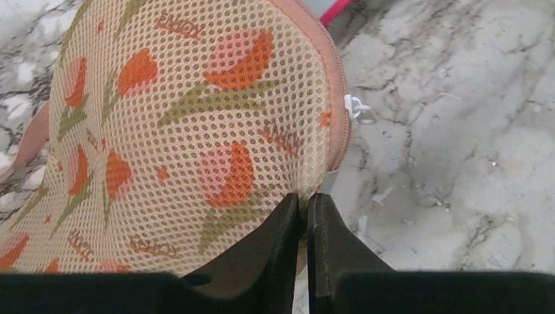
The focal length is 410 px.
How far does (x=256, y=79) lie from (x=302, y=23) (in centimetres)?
2.6

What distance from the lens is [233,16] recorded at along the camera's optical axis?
154 millimetres

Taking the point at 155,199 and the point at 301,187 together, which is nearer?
the point at 301,187

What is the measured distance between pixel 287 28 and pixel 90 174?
0.385ft

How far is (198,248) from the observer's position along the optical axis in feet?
0.56

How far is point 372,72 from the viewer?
28.5 centimetres

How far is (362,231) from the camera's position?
27.9cm

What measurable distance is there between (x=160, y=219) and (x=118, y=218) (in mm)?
22

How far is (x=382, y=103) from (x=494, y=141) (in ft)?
0.28

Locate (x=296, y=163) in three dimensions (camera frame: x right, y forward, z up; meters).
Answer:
(0.007, 0.147, -0.002)

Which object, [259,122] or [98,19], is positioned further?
[98,19]

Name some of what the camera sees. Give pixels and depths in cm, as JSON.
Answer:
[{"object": "laundry bag", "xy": [186, 108], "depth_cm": 15.7}]

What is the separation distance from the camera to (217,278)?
76mm

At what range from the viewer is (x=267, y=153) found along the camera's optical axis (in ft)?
0.49

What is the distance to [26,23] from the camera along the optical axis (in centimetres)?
30.4

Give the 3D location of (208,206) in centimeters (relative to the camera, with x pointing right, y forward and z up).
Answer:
(-2.6, 16.2, -1.9)

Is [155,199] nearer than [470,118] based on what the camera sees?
Yes

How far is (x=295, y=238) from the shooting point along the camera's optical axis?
0.10 metres
